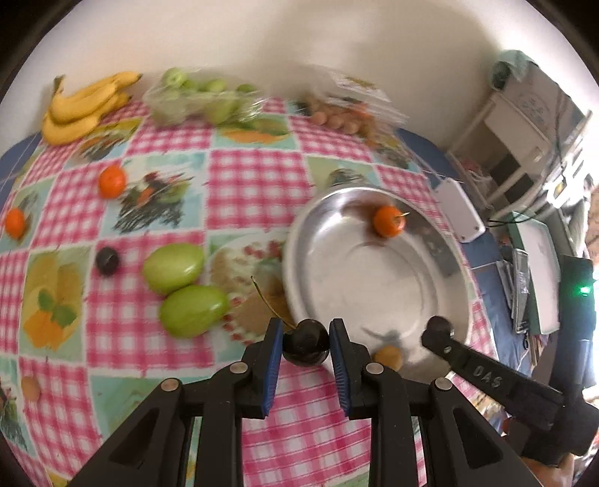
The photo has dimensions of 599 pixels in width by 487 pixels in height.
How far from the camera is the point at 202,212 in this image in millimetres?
213

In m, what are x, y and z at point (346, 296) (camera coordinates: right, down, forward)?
(0.041, 0.032, 0.219)

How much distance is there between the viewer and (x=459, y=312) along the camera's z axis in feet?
0.755

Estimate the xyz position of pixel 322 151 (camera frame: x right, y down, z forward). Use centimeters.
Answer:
(2.8, -16.4, 30.8)

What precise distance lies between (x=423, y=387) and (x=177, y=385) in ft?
0.276

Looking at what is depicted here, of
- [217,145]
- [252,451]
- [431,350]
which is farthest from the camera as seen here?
[217,145]

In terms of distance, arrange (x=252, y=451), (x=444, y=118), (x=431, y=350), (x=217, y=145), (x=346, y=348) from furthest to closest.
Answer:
(x=444, y=118) → (x=217, y=145) → (x=431, y=350) → (x=252, y=451) → (x=346, y=348)

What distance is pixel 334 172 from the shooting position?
0.296 meters

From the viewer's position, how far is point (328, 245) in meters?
0.237

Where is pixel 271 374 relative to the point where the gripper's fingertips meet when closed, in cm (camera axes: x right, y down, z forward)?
(-1.1, 0.6, -5.3)

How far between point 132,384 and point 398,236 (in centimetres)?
32.6

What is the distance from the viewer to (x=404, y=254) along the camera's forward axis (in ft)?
0.884

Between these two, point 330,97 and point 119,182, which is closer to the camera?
point 119,182

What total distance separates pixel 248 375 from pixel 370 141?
433 mm

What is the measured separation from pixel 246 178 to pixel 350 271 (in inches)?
6.16

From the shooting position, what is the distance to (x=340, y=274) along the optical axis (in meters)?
0.228

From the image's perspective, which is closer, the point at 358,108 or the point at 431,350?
the point at 431,350

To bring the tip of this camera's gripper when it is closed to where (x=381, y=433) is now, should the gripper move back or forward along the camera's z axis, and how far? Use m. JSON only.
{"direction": "back", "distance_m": 0.086}

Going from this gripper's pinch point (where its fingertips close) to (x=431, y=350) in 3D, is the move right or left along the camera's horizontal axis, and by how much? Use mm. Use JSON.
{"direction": "right", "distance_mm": 112}

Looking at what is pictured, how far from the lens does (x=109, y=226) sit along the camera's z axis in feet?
0.567

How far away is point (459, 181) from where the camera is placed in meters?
0.461

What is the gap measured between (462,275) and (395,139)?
328mm

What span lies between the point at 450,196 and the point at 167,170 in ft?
1.446

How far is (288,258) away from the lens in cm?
18.1

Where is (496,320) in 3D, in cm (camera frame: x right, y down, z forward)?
(33.2, 9.8, 28.5)

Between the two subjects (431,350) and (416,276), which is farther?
(416,276)

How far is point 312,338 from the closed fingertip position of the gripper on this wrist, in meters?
0.020
